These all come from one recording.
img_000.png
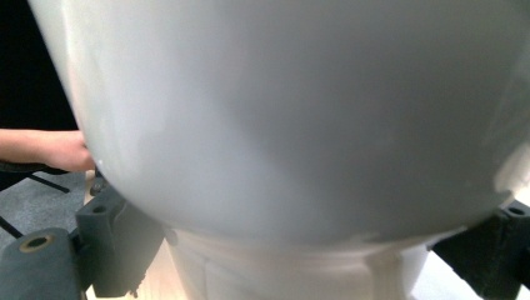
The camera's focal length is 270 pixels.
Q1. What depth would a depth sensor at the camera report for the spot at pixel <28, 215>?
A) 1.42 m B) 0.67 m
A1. A

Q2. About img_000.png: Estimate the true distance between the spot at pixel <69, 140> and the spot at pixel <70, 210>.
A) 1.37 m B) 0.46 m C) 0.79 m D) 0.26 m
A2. A

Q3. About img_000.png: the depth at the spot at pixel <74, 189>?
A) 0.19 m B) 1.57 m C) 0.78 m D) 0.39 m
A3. B

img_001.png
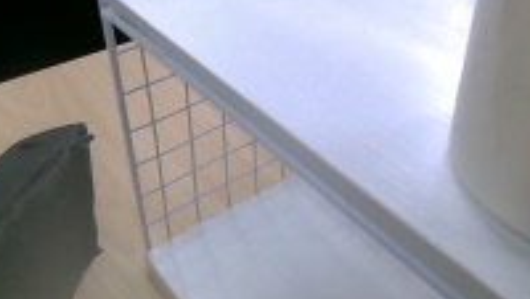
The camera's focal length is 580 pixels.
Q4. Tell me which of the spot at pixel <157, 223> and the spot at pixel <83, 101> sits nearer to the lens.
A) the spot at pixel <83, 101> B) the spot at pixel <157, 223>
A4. B

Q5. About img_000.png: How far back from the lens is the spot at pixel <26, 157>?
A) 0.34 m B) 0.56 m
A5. A

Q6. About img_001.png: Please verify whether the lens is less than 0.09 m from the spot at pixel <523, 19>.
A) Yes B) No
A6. B

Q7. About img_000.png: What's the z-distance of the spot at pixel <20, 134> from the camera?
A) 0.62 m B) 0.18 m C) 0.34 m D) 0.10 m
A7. C

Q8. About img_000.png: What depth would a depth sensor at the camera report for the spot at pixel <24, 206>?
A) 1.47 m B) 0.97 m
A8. A

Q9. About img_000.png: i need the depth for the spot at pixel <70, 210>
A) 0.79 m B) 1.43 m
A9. B

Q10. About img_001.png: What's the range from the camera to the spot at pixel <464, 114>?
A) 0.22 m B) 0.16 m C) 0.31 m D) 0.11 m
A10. B

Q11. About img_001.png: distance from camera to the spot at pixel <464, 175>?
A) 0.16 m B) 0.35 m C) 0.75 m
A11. A

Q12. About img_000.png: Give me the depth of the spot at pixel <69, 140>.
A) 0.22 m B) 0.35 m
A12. B

